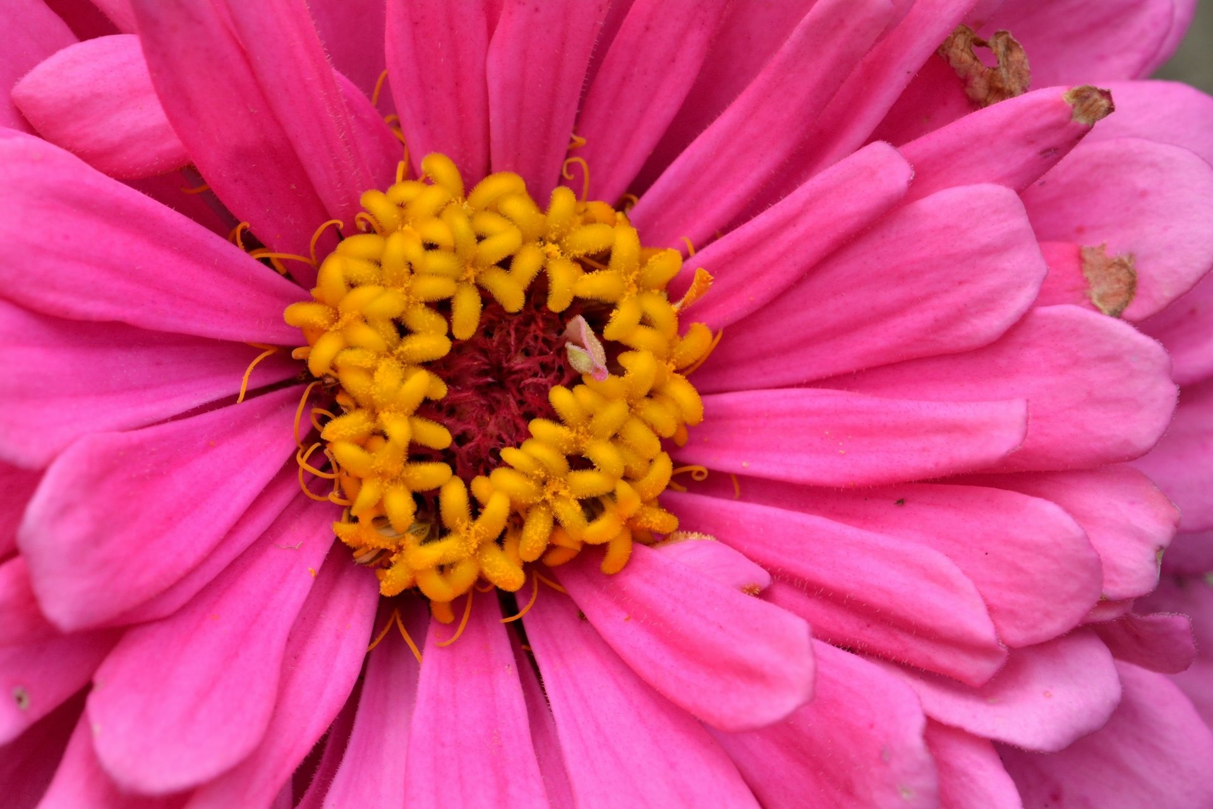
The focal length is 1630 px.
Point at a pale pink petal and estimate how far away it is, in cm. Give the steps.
Location: (978, 540)
Edge pixels: (719, 489), (1098, 591)
Apparent size = √((1098 - 719)² + (591 - 489)²) = 392 px
Real size ≈ 2.3 cm
Distance from the camera = focal length · real size / apparent size = 1630 · 2.3 / 392 = 9.6 cm
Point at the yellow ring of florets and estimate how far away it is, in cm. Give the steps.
Location: (409, 336)
Edge pixels: (445, 158), (525, 580)
Apparent size = √((525 - 445)² + (580 - 158)²) = 430 px
Real size ≈ 2.6 cm
Distance from the camera = focal length · real size / apparent size = 1630 · 2.6 / 430 = 9.9 cm
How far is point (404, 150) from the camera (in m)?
0.100
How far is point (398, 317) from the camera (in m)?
0.096
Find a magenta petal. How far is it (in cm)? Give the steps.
Location: (850, 437)
Edge pixels: (673, 454), (1023, 437)
Apparent size = √((1023 - 673)² + (454 - 437)²) = 350 px
Real size ≈ 2.1 cm
Distance from the camera = focal length · real size / apparent size = 1630 · 2.1 / 350 = 9.8 cm
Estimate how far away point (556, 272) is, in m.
0.099
